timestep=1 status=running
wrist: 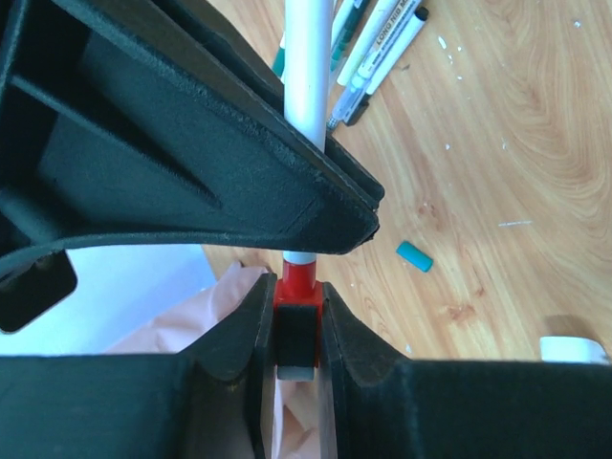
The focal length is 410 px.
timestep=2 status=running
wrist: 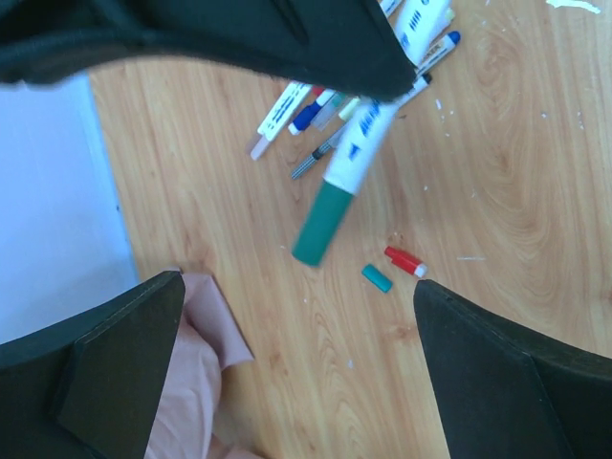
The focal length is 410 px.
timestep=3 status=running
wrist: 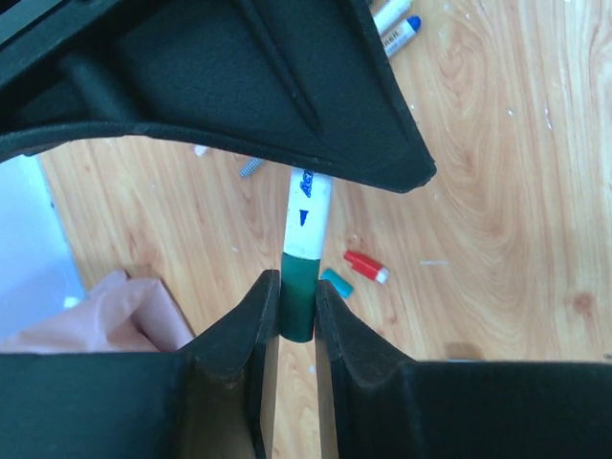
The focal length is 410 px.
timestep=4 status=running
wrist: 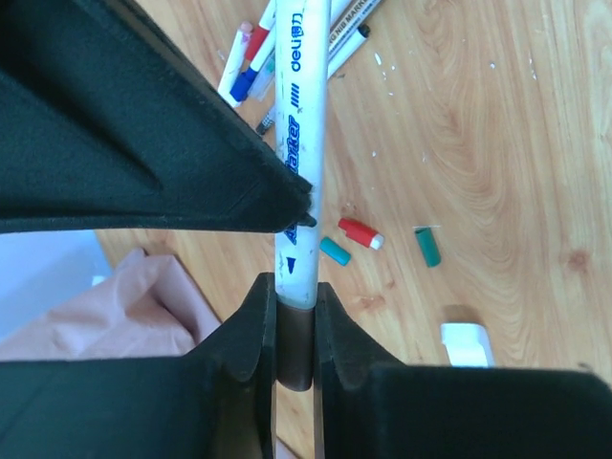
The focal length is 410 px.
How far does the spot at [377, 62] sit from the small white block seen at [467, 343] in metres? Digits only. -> 0.224
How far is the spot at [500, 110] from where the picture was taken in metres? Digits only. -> 0.273
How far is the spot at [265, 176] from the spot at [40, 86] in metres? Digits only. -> 0.049
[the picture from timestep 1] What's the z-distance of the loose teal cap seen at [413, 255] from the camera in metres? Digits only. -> 0.349
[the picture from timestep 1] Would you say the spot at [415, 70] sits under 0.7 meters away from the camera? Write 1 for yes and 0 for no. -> 1
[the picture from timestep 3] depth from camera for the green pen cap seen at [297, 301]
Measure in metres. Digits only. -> 0.130
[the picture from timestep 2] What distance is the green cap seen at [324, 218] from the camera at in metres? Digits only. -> 0.145
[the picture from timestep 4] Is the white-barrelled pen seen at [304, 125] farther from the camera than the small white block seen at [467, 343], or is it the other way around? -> small white block
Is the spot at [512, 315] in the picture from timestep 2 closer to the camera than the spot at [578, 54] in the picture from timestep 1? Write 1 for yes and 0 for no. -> 0
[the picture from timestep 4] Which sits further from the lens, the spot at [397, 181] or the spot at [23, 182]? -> spot at [397, 181]
